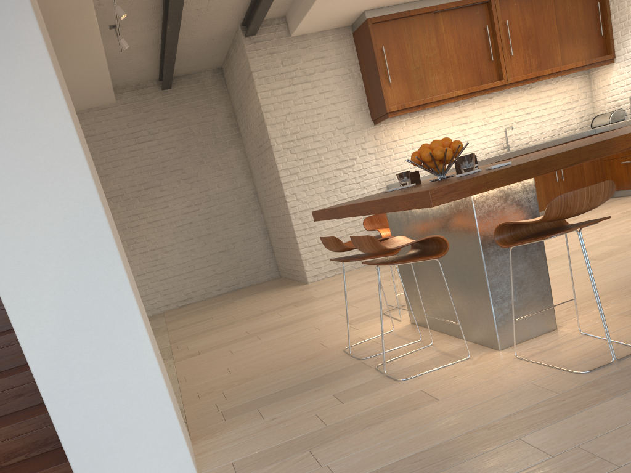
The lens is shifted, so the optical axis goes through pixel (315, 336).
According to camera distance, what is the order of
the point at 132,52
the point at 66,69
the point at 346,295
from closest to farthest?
the point at 346,295, the point at 66,69, the point at 132,52

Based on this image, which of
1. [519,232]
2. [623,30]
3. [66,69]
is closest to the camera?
[519,232]

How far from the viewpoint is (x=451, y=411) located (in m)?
2.30

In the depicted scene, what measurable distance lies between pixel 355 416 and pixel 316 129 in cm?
490

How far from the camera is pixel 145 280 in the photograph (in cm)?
766

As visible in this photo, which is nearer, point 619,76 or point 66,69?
point 66,69

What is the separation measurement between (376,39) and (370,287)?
294 centimetres

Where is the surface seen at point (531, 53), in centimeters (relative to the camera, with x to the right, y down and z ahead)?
(268, -352, 668)

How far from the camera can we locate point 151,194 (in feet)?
24.6

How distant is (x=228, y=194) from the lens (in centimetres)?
781

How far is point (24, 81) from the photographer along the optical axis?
6.16ft

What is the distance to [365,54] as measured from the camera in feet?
20.6

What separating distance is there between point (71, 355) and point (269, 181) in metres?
5.34

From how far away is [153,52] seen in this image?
617 centimetres

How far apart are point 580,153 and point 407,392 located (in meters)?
1.33

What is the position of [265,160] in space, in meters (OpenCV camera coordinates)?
(-0.63, -2.24, 6.81)

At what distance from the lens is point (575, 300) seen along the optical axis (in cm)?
271

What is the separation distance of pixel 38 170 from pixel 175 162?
19.6 ft

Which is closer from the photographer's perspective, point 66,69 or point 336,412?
point 336,412

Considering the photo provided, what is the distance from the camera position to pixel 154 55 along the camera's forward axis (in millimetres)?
6310

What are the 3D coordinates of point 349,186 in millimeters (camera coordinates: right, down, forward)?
(419, -1878, 6710)

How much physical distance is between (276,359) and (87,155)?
6.54ft

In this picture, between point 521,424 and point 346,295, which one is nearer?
point 521,424
